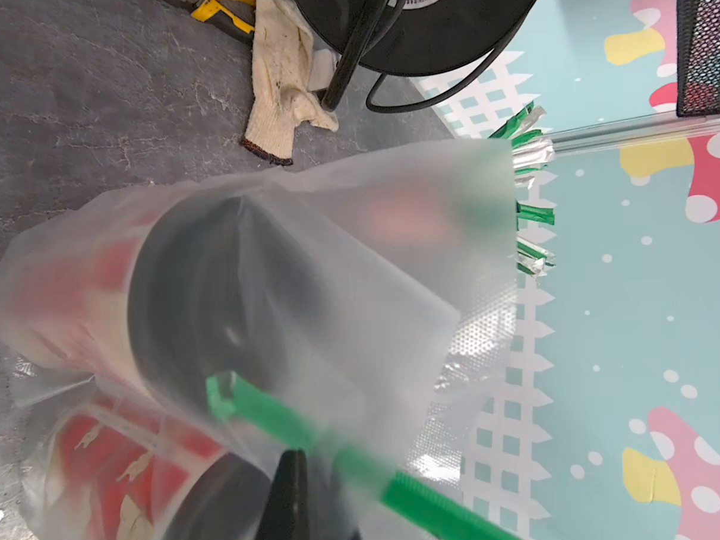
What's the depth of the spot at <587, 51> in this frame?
It's 26 inches away.
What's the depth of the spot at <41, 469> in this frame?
It's 9 inches away.
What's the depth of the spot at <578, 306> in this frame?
It's 32 inches away.
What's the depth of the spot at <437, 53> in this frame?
It's 16 inches away.
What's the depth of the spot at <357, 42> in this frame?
It's 15 inches away.
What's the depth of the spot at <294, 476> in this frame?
It's 3 inches away.
